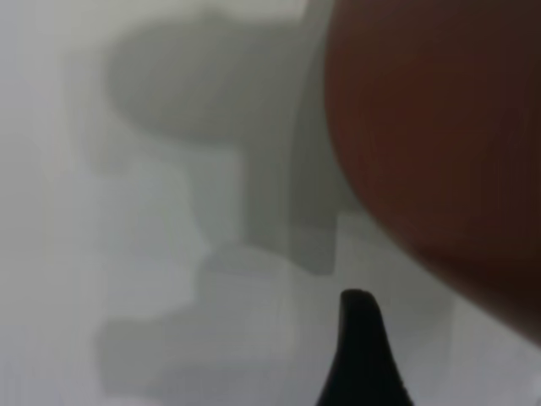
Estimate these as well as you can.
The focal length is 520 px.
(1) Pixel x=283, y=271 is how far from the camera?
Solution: ~15.8 cm
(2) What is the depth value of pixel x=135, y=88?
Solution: ~14.0 cm
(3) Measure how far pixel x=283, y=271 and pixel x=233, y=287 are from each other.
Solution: ~1.6 cm
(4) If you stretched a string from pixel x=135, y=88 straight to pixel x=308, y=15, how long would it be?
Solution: ~5.0 cm
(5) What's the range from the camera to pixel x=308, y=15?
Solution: ~14.0 cm
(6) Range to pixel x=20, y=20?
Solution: ~13.5 cm
